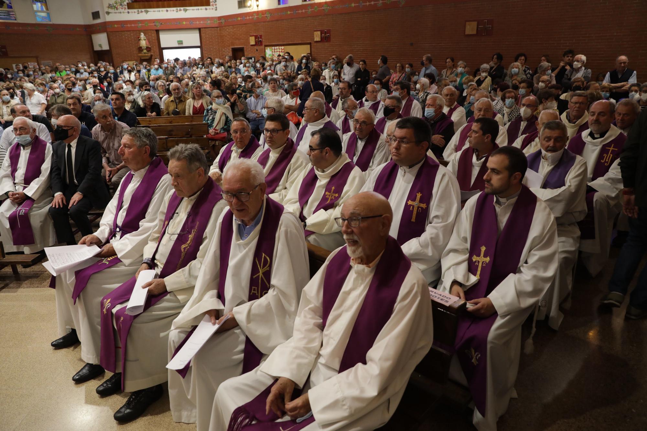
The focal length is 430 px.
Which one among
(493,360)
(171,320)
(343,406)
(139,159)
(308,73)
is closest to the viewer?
(343,406)

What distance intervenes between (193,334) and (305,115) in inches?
174

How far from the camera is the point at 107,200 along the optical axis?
17.5 feet

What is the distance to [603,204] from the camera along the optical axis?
4.41m

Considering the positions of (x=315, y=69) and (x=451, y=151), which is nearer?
(x=451, y=151)

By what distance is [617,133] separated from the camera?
16.1 feet

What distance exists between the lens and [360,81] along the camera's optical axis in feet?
47.4

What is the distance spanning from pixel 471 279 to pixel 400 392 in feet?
3.87

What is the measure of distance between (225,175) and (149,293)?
1.10 m

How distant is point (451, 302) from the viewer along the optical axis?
2281 mm

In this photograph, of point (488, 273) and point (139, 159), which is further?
point (139, 159)

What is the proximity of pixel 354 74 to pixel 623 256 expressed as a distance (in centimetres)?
1300

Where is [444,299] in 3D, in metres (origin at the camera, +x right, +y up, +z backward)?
(0.65, -0.45, -2.32)

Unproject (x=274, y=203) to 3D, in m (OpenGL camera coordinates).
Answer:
(-0.31, 0.08, -2.76)

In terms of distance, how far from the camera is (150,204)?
3.85m

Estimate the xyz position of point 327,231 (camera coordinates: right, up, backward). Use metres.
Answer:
(0.04, -0.15, -3.96)

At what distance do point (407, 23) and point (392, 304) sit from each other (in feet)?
52.7

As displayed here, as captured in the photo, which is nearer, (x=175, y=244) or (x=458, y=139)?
(x=175, y=244)

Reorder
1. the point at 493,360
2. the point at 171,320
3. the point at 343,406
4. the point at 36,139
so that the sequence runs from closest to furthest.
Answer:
the point at 343,406 → the point at 493,360 → the point at 171,320 → the point at 36,139

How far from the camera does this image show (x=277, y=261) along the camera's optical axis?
2.64 meters

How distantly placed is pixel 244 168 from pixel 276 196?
7.41 feet

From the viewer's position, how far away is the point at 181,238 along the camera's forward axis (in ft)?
10.9

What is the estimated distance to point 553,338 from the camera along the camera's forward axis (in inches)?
140
